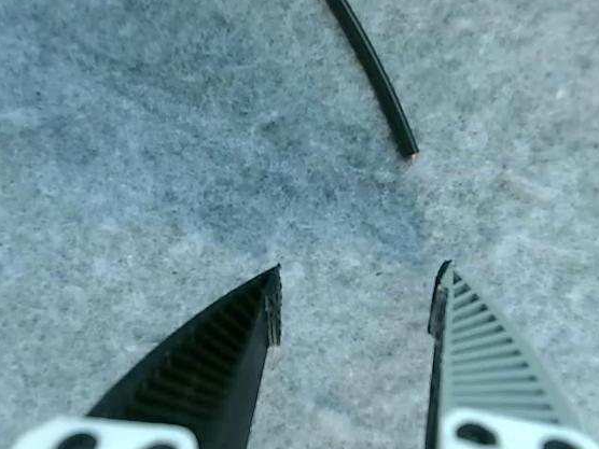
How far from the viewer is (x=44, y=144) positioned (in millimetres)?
129

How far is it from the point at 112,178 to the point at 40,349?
0.051 m

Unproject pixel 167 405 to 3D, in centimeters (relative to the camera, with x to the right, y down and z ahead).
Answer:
(-2.3, 3.1, 8.5)

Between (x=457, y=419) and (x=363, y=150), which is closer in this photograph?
(x=457, y=419)

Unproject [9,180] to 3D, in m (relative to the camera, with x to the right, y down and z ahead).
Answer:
(-0.077, -0.012, 0.130)

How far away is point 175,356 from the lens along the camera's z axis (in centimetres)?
9.6

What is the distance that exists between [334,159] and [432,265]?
0.128ft

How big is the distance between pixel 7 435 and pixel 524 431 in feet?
0.443

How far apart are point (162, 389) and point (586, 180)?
0.379 feet

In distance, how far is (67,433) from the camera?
0.075 m

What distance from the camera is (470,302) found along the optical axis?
109 millimetres

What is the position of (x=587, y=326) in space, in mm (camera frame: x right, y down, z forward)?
(79, 28, 133)

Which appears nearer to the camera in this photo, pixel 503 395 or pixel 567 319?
pixel 503 395

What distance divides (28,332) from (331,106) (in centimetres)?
10.2

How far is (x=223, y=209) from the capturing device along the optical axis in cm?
13.0

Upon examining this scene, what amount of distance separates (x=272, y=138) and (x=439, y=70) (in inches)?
1.83

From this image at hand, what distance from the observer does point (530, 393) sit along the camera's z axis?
3.30 inches

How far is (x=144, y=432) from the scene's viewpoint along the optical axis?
0.250 ft

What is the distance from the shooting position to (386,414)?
136mm

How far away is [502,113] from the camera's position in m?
0.125
